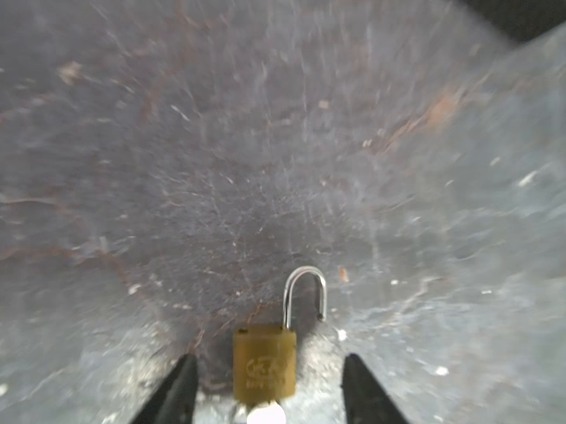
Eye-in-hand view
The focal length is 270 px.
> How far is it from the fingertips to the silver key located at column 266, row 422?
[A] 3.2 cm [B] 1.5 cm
A
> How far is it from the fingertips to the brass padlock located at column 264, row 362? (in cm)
0.6 cm
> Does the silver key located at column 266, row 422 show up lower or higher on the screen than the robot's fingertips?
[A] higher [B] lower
B
